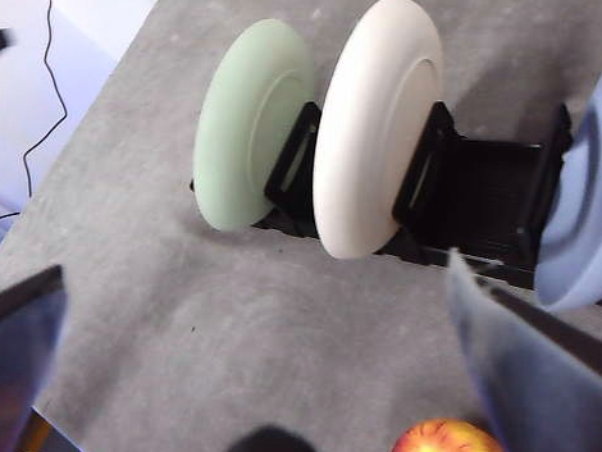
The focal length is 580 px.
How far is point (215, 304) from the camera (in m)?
0.591
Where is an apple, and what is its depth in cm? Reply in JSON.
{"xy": [446, 451], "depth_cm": 34.6}
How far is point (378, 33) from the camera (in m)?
0.366
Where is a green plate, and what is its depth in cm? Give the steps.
Position in the image: (252, 122)
Edges: (211, 224), (286, 24)
Apparent size = sqrt((286 - 211)^2 + (224 - 24)^2) = 214 px
Physical size: about 18.5 cm
Depth = focal length * physical size / apparent size = 580 * 18.5 / 214 = 50.1 cm
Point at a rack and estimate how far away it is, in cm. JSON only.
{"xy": [482, 197], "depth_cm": 48.0}
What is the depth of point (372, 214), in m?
0.403
